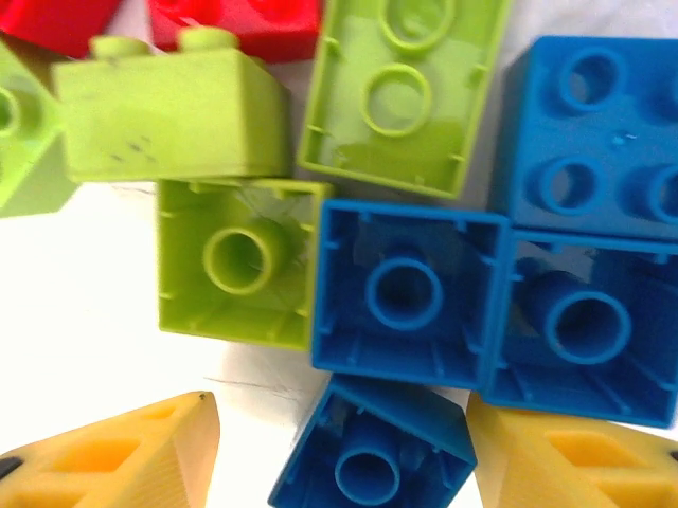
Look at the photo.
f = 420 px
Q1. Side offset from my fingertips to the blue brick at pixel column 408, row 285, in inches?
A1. right by 0.6 in

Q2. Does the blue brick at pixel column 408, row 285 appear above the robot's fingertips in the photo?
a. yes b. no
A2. a.

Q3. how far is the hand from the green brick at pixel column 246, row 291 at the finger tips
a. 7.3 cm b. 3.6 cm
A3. b.

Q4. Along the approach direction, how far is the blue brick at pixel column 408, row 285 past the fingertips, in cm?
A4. 0.8 cm

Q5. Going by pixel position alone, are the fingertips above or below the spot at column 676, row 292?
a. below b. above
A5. a.

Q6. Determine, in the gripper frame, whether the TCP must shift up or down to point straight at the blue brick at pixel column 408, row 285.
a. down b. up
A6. b.

